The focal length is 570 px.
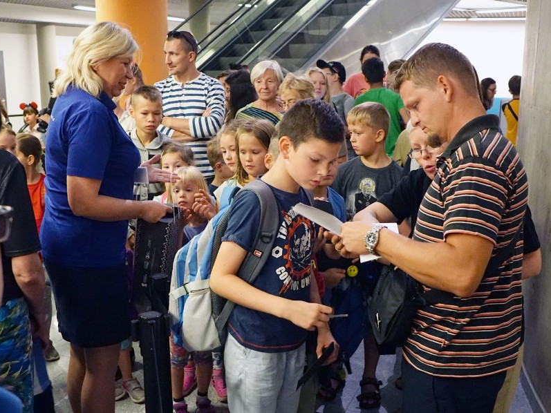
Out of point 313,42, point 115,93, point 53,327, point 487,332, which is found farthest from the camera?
point 313,42

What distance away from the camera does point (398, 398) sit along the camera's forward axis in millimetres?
3228

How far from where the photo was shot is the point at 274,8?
998 cm

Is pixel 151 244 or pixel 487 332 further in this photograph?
pixel 151 244

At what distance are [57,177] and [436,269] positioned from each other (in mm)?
1505

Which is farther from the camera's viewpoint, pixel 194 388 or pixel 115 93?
pixel 194 388

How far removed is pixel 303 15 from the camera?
9.60 m

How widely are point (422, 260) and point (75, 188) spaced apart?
4.31 ft

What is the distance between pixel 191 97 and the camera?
4.04 meters

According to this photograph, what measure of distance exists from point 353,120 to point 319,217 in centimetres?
177

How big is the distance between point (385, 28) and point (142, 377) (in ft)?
29.1

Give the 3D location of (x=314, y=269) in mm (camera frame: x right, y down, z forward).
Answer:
(157, 257, 2305)

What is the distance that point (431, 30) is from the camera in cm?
1185

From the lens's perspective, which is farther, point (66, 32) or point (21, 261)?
point (66, 32)

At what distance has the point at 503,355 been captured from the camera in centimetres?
163

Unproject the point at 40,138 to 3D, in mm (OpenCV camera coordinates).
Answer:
(-2578, -747, 6208)

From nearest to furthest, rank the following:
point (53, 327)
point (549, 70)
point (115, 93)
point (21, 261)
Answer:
point (21, 261), point (115, 93), point (549, 70), point (53, 327)

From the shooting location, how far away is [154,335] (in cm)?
219

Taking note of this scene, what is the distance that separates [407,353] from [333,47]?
8.61 metres

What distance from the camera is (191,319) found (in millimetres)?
2112

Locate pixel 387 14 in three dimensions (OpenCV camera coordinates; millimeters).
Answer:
(2067, -3542, 10478)

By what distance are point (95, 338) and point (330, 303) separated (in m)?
1.15

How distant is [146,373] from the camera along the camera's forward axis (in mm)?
2300
